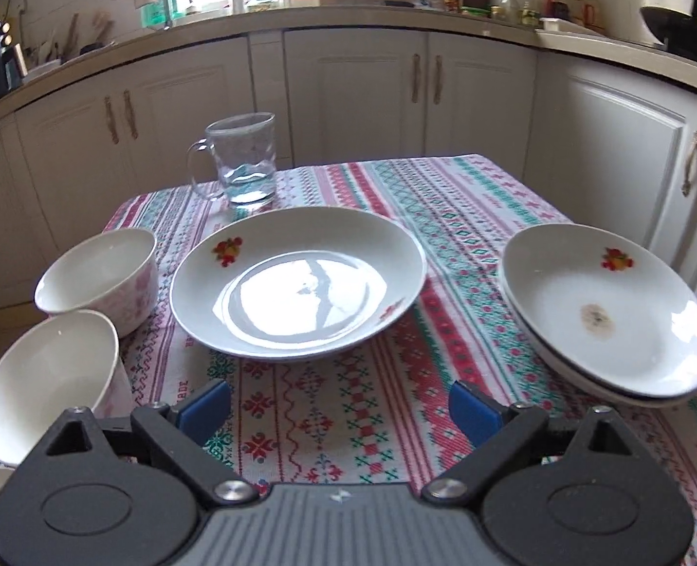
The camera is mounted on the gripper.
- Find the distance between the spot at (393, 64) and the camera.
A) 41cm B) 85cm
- B) 85cm
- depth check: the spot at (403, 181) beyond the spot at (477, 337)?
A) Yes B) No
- A) Yes
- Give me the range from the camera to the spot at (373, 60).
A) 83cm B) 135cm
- A) 83cm
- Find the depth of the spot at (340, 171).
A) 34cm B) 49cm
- B) 49cm
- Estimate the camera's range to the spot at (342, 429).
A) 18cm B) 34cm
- A) 18cm
